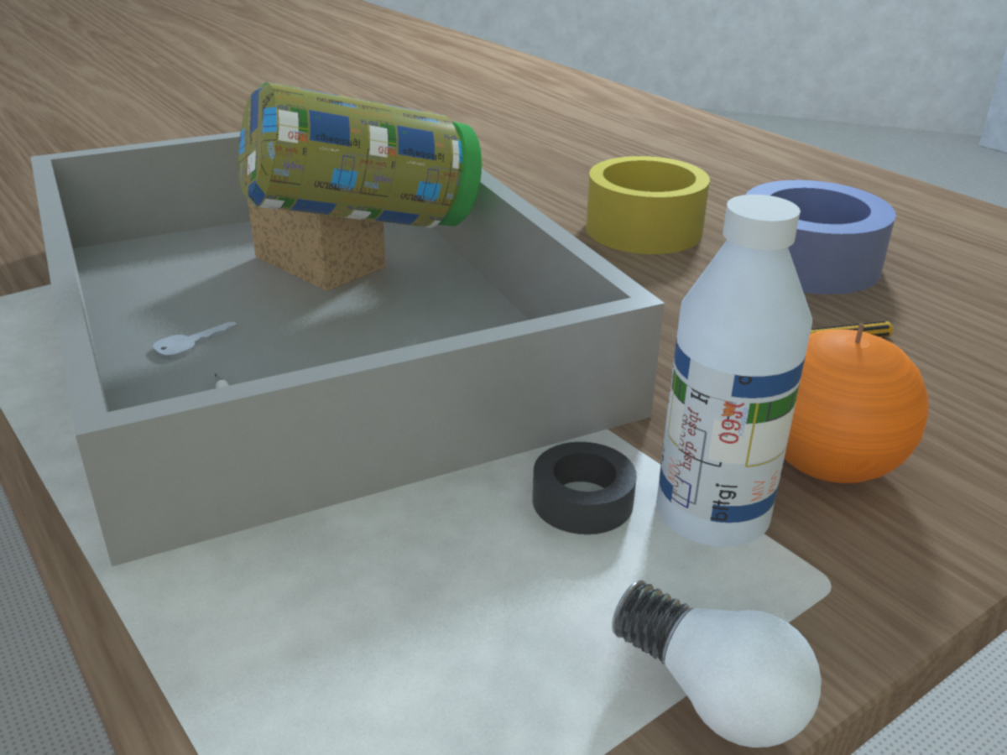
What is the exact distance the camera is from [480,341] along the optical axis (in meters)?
0.472

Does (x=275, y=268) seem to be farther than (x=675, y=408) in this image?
Yes

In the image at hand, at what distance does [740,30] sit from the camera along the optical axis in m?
3.505

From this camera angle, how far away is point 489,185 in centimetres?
66.3

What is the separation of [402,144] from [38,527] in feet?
1.022

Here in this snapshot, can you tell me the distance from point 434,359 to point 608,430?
128 mm

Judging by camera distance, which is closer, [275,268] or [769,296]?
[769,296]

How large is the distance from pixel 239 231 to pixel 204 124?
0.324 m

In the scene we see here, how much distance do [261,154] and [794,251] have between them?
0.379m

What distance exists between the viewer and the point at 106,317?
0.641 meters

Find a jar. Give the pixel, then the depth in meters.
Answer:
(356, 158), 0.589 meters

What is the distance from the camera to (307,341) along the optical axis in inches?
24.24

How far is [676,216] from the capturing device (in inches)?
28.97

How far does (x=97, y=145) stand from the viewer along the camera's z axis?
3.164ft

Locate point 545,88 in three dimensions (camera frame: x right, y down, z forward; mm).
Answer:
(53, -363, 1177)

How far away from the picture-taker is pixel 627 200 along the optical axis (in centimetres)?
73.2

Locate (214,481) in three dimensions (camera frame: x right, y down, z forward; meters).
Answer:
(-0.136, 0.049, 0.441)

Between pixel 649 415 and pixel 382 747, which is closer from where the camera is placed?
pixel 382 747
